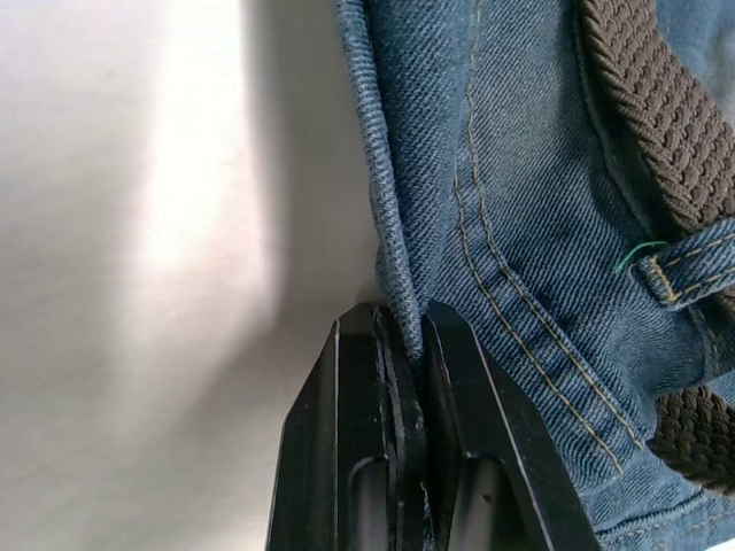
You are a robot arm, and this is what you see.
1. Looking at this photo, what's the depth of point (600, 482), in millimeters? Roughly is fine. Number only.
90
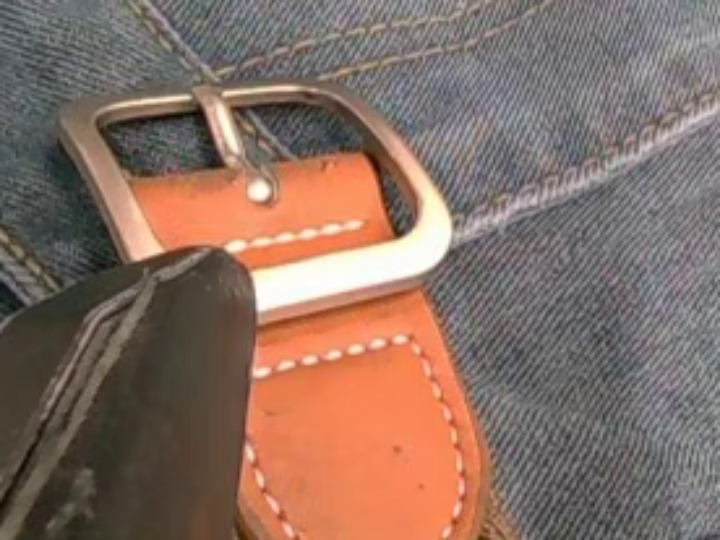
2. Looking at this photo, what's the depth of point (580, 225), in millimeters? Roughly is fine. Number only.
152
